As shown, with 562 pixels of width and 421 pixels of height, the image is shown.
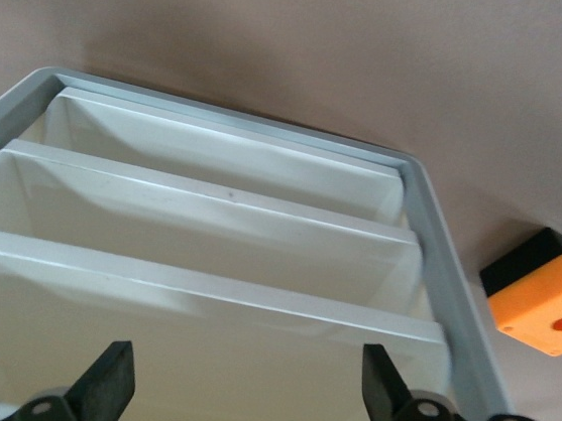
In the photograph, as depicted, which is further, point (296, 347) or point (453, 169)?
point (453, 169)

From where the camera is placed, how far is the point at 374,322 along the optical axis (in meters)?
0.193

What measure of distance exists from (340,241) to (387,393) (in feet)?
0.437

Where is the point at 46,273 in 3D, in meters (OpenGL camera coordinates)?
(-0.109, -0.029, -0.178)

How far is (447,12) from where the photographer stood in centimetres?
23.8

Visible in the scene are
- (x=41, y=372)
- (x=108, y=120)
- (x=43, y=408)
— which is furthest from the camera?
(x=108, y=120)

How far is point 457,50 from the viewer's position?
0.251m

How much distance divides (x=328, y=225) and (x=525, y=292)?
20.7cm

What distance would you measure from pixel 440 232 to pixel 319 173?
0.316ft

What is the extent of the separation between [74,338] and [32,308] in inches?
1.17

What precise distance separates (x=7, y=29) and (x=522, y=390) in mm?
674

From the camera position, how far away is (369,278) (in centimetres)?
26.6

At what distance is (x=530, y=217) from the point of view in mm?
332

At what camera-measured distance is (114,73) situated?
0.283 m

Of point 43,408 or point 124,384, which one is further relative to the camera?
point 124,384

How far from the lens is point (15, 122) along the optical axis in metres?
0.229

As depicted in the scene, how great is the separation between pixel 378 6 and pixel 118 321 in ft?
0.772

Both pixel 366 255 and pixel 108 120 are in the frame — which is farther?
pixel 108 120

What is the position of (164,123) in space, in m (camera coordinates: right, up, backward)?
(-0.082, 0.062, -0.276)

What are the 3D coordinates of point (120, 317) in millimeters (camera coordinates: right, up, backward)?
(-82, -55, -197)

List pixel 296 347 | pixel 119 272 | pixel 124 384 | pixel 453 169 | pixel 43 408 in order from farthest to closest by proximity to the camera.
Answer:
pixel 453 169, pixel 296 347, pixel 119 272, pixel 124 384, pixel 43 408

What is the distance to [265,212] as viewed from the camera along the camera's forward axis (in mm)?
234

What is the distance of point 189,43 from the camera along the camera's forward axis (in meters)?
0.265
